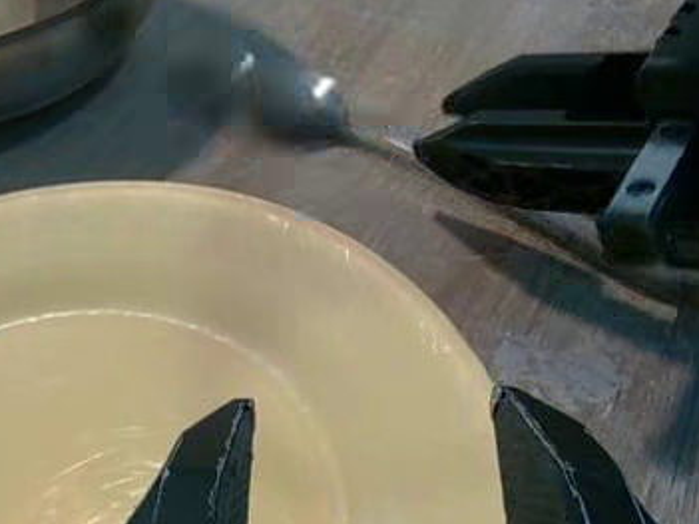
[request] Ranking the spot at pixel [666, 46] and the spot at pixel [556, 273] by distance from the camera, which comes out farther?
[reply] spot at pixel [556, 273]
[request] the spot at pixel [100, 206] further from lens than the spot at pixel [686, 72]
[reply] Yes
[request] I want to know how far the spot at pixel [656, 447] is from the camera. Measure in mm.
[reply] 198
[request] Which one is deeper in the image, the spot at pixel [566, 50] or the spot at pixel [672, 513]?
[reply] spot at pixel [566, 50]
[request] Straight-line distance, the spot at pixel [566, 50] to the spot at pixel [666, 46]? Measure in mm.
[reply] 121
